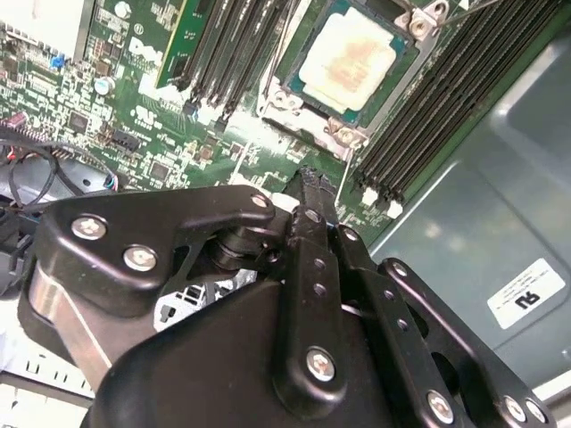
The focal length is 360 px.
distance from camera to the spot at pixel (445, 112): 21 cm
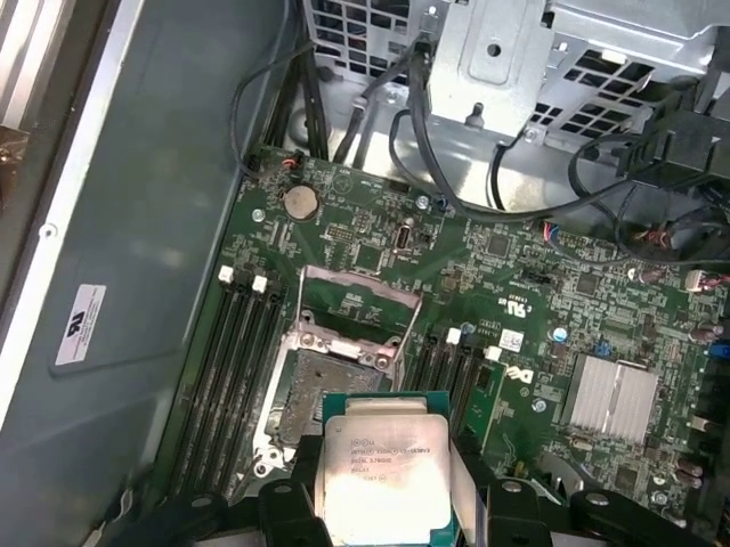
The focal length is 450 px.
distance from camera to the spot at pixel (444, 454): 16 cm
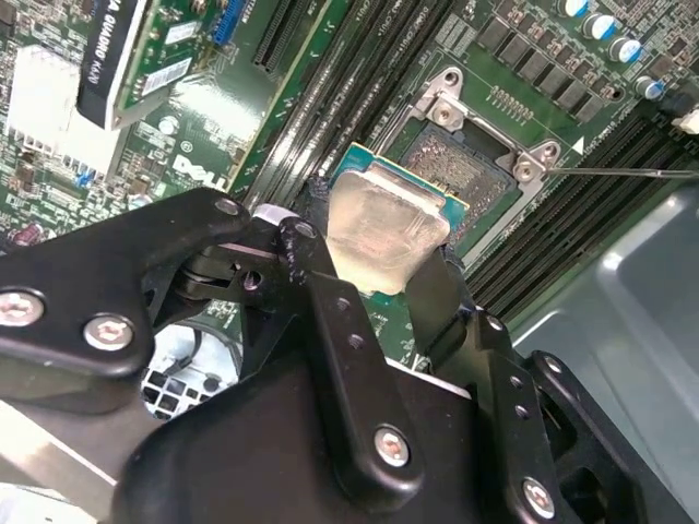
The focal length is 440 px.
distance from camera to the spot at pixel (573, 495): 9 cm
